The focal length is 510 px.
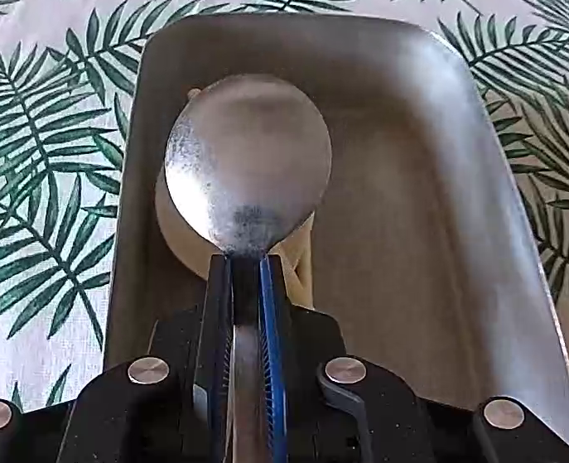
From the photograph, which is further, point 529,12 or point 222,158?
point 529,12

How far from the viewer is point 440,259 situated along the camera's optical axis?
19.7cm

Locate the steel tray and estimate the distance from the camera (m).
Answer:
(495,178), 0.160 m

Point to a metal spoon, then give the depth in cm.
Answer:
(247, 161), 12.9 cm

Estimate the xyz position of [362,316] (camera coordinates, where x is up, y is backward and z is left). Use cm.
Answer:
(-3.1, -18.2, -2.8)

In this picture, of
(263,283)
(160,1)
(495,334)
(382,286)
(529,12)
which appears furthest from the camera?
(529,12)

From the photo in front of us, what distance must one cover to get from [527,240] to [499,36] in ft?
0.631

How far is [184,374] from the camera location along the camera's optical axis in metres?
0.087

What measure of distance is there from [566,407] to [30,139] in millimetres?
228

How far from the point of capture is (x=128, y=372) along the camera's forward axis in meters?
0.083

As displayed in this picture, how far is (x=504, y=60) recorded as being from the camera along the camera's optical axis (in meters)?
0.268

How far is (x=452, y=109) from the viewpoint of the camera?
0.189m

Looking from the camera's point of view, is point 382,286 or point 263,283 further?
point 382,286

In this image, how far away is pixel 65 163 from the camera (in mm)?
203

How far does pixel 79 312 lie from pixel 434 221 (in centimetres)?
14.3

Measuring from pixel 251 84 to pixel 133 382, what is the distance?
0.292 ft

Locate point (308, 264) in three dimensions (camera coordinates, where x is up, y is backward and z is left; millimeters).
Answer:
(-12, -182, -9)

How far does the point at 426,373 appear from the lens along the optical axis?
6.83 inches

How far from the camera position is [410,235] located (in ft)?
0.660
